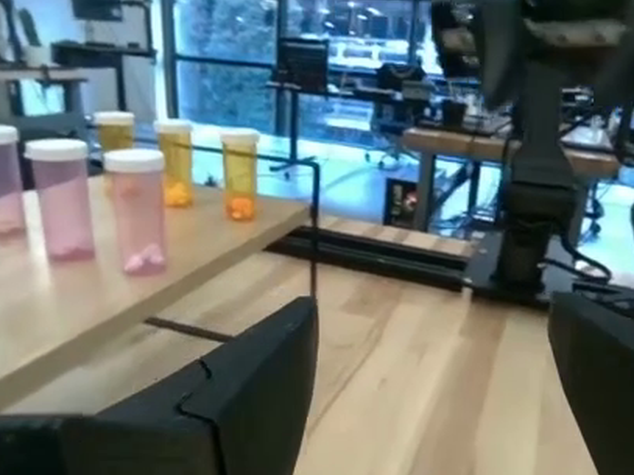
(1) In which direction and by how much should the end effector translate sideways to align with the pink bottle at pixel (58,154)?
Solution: 0.175 m to the left to line up with the pink bottle at pixel (58,154).
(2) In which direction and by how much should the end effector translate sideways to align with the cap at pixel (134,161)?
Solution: 0.139 m to the left to line up with the cap at pixel (134,161).
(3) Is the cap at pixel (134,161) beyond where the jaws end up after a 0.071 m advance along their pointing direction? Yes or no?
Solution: Yes
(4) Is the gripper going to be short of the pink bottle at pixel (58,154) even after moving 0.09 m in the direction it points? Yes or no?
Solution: Yes
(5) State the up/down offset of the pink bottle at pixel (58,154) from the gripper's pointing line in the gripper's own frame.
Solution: Estimate: 0.005 m up.
